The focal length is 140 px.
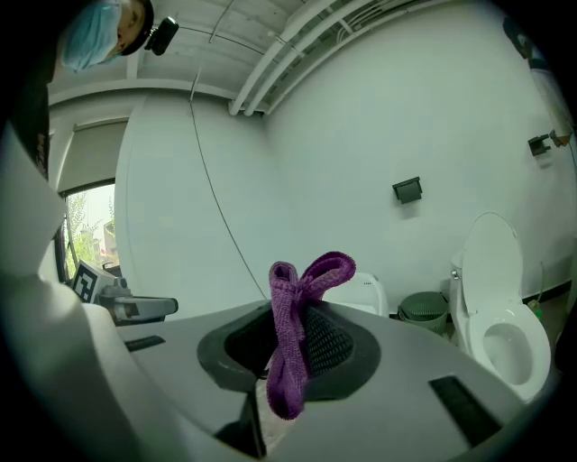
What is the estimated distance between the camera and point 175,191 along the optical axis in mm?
813

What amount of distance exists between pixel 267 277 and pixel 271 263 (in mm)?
140

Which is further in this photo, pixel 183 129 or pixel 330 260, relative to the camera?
pixel 183 129

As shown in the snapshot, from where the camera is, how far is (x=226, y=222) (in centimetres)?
104.6

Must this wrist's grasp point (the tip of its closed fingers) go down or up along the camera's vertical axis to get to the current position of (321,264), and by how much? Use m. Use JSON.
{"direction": "up", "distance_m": 0.027}

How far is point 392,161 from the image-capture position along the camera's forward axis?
759 millimetres

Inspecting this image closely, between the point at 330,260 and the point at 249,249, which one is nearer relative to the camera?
the point at 330,260

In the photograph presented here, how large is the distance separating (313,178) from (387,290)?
3.973 ft

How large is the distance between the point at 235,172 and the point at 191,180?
0.413 m

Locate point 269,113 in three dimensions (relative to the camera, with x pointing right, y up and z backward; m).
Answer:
(-0.276, 1.535, -1.413)

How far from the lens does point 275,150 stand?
1.540 metres

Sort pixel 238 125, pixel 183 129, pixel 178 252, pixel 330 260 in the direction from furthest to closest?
pixel 238 125, pixel 183 129, pixel 178 252, pixel 330 260

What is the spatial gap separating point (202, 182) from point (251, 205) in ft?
1.530

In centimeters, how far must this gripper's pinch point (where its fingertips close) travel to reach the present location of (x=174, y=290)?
101.4

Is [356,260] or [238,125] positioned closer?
[356,260]

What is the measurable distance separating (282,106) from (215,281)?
6.526 feet

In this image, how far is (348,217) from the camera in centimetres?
110.0

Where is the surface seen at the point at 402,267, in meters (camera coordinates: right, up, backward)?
(0.848, -0.267, -0.842)

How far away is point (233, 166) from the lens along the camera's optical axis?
3.876ft

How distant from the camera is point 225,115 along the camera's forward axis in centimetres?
120.9

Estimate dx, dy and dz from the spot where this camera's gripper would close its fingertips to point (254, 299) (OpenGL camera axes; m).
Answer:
(-0.293, -0.508, -0.948)

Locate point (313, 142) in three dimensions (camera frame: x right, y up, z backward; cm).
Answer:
(22.1, 87.6, -117.0)

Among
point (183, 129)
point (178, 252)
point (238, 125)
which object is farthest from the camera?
point (238, 125)

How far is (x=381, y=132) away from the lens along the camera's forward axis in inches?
29.32

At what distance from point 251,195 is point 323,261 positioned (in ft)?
4.169

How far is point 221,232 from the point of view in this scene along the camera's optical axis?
1001 mm

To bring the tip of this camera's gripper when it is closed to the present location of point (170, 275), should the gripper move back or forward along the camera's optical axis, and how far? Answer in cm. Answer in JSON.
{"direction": "forward", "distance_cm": 59.6}
